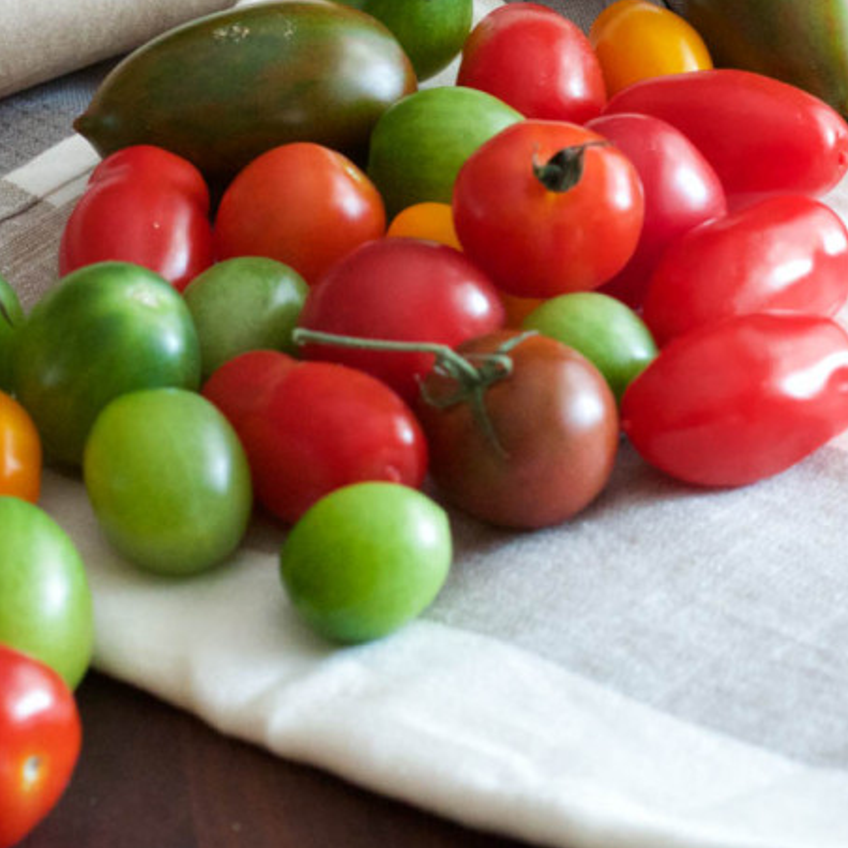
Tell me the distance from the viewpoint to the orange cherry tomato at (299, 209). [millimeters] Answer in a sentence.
The orange cherry tomato at (299, 209) has a depth from the camera of 489 mm.
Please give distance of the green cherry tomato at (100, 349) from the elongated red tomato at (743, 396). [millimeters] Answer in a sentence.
The green cherry tomato at (100, 349) and the elongated red tomato at (743, 396) sit about 102 mm from each other.
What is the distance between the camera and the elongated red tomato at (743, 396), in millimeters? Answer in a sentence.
The distance from the camera to the elongated red tomato at (743, 396) is 446 mm.
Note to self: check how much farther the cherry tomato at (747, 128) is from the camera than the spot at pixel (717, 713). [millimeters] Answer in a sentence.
The distance from the camera to the cherry tomato at (747, 128) exceeds that to the spot at pixel (717, 713) by 108 mm.
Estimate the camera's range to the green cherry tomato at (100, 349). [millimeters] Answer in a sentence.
From the look of it, the green cherry tomato at (100, 349) is 447 mm from the camera.
